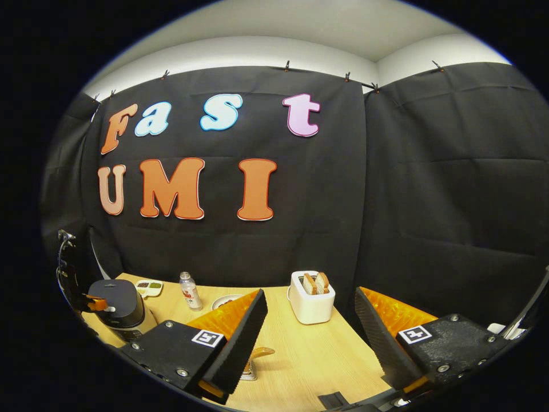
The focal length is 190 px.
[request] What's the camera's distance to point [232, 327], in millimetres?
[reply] approximately 88 mm
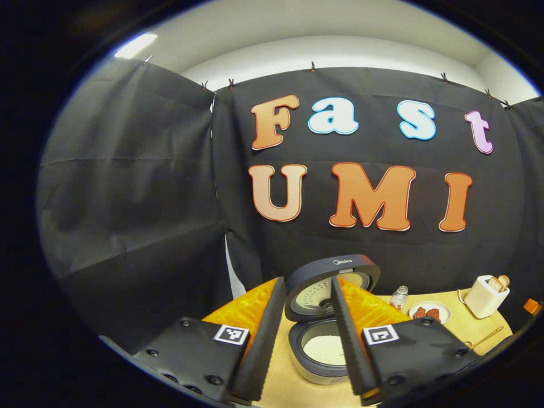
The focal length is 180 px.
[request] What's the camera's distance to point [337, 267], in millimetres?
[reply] approximately 287 mm
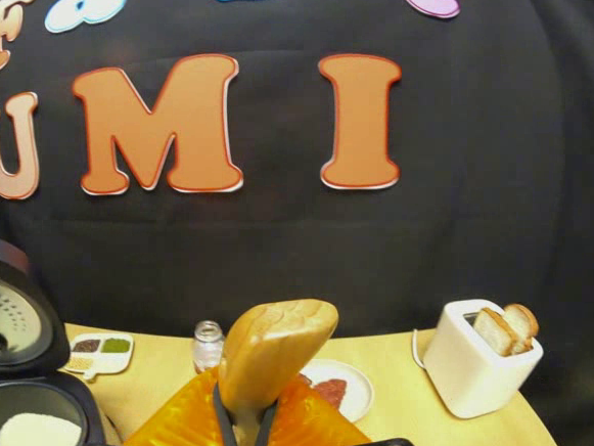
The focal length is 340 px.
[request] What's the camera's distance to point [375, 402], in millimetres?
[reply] approximately 485 mm
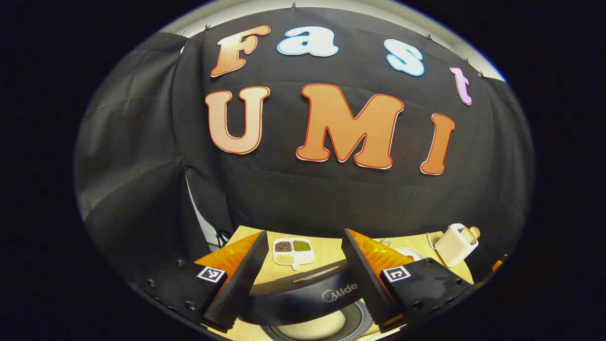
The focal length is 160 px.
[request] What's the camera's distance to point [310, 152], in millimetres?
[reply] approximately 532 mm
